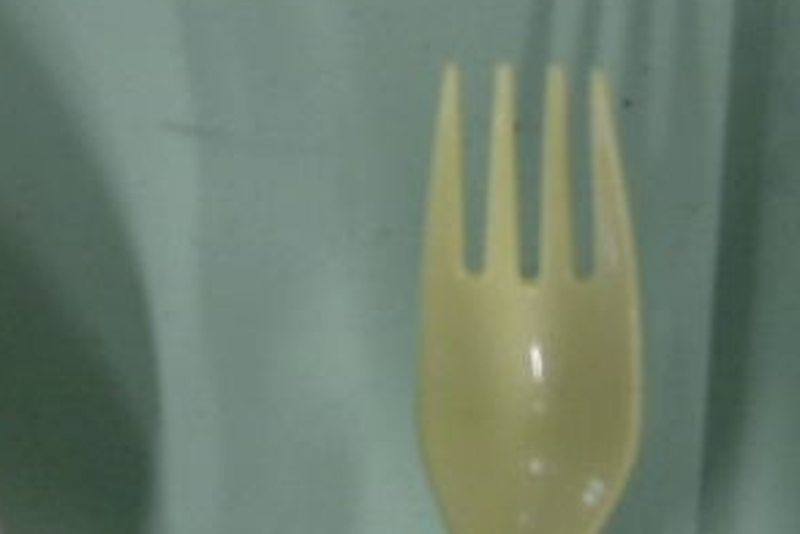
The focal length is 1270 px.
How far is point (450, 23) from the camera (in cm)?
16.3
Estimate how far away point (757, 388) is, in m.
0.179
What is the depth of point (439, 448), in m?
0.151
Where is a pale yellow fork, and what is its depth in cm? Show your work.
Location: (531, 363)
Endpoints: (439, 504), (616, 504)
Apparent span = 616 − 439 = 177 px
True span ≈ 2.1 cm
Distance = focal length × true span ÷ apparent span = 1270 × 2.1 ÷ 177 = 15.1 cm
